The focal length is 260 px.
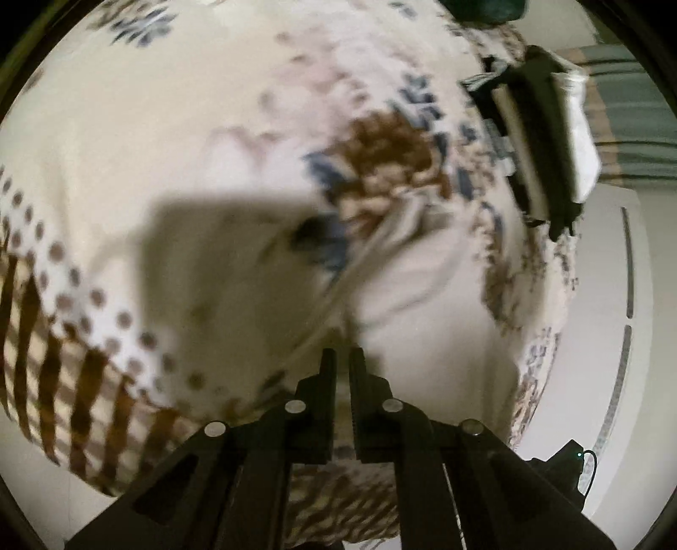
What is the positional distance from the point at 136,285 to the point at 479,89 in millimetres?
486

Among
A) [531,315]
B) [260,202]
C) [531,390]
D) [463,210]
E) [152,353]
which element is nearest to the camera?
[152,353]

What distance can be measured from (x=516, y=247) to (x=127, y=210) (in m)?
0.524

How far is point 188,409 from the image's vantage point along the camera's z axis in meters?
0.130

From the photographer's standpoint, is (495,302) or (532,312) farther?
(532,312)

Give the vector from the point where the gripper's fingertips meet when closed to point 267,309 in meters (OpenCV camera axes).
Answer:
(-0.047, -0.019, 0.029)

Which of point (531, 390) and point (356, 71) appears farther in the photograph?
point (531, 390)

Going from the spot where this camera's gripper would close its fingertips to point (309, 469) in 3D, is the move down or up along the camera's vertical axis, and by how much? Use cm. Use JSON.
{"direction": "down", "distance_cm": 13.0}

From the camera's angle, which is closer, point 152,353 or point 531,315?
point 152,353

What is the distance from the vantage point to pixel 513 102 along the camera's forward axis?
25.3 centimetres

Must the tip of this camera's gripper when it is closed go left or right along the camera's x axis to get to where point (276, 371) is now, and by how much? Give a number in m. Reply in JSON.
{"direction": "left", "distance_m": 0.044}

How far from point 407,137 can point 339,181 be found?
0.103 metres

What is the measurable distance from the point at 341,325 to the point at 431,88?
1.002ft

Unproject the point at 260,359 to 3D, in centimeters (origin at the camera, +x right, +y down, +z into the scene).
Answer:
(-5.3, 4.9, 15.8)

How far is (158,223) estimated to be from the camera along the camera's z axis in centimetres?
11.8

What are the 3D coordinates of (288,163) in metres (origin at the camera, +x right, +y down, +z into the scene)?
(-0.036, -0.082, 0.160)

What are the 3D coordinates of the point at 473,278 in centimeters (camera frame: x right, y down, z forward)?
(14.9, -0.7, 27.0)

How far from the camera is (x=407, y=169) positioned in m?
0.223

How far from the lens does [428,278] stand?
0.205 meters

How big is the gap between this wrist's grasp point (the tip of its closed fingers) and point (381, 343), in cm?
5.7

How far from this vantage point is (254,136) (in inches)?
5.66

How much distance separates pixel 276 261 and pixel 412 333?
4.54 inches

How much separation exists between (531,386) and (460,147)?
25.85 inches

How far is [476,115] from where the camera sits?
30.5 cm

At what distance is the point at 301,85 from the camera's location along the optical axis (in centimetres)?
15.7

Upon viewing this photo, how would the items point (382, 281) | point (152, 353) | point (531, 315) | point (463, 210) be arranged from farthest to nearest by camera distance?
1. point (531, 315)
2. point (463, 210)
3. point (382, 281)
4. point (152, 353)

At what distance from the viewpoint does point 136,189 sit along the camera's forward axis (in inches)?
4.23
